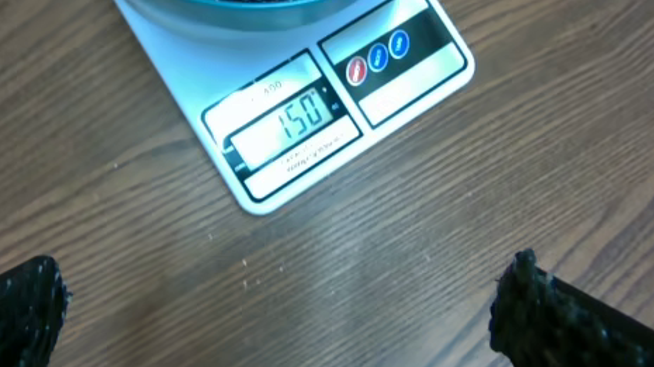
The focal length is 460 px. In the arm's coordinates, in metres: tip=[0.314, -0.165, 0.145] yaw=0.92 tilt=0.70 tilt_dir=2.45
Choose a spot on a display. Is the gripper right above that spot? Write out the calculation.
Display: at (284, 127)
Where the gripper would land: (277, 255)
Offset right in the image ≈ 0.003 m
Offset up in the image ≈ 0.065 m
Image right, in the arm's axes = (cos(yaw), sin(yaw)) = (cos(0.92), sin(0.92)) = (0.606, 0.796)
Image up, in the arm's axes = (-sin(yaw), cos(yaw)) = (-0.796, 0.606)
Move = offset right × image right + offset up × image up = 0.003 × (0.606, 0.796) + 0.065 × (-0.796, 0.606) = (-0.050, 0.042) m
New position = tip + move = (0.314, -0.165) + (-0.050, 0.042) = (0.264, -0.123) m
Length of the move = √((-0.050)² + 0.042²) = 0.065 m
Lined up (within 0.02 m)? 0.065 ≥ 0.02, so no
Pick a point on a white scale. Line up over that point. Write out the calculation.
White scale: at (294, 97)
Where the gripper would land: (277, 255)
Offset right in the image ≈ 0.008 m
Offset up in the image ≈ 0.082 m
Image right, in the arm's axes = (cos(yaw), sin(yaw)) = (cos(0.92), sin(0.92)) = (0.606, 0.796)
Image up, in the arm's axes = (-sin(yaw), cos(yaw)) = (-0.796, 0.606)
Move = offset right × image right + offset up × image up = 0.008 × (0.606, 0.796) + 0.082 × (-0.796, 0.606) = (-0.060, 0.056) m
New position = tip + move = (0.314, -0.165) + (-0.060, 0.056) = (0.254, -0.109) m
Length of the move = √((-0.060)² + 0.056²) = 0.082 m
Lined up before the move (within 0.02 m)? 0.082 ≥ 0.02, so no
